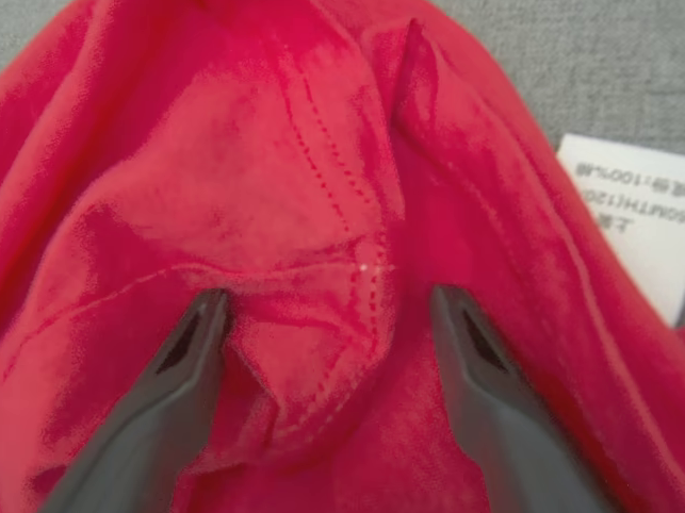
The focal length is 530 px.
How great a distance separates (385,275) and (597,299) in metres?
0.03

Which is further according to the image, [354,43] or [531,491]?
[354,43]

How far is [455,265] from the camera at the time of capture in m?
0.10

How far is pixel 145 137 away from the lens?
0.11m

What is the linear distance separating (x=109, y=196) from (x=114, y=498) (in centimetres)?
5.8

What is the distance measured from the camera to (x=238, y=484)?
0.10 m

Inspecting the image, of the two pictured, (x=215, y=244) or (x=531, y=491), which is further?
(x=215, y=244)

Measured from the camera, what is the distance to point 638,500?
0.08 meters

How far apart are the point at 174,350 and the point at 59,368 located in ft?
0.08

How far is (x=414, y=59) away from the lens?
0.11 meters

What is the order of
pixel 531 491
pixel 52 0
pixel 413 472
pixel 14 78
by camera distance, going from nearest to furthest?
1. pixel 531 491
2. pixel 413 472
3. pixel 14 78
4. pixel 52 0

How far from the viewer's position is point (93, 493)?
6.4 cm

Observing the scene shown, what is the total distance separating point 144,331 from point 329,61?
0.213ft

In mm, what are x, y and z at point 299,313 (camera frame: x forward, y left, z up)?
(99, 8, -11)

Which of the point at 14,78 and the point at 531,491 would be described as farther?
the point at 14,78

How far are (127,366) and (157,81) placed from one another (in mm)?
61

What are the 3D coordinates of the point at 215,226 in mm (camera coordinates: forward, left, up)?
(103, 25, 6)

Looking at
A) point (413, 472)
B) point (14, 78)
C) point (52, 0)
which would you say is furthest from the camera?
point (52, 0)

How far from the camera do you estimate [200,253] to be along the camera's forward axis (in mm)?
103

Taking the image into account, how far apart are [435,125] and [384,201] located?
0.02 meters

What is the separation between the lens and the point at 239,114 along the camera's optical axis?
0.358 ft

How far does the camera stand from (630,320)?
0.08 metres

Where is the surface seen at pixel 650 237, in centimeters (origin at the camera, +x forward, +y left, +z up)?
(9.5, -5.4, 0.3)
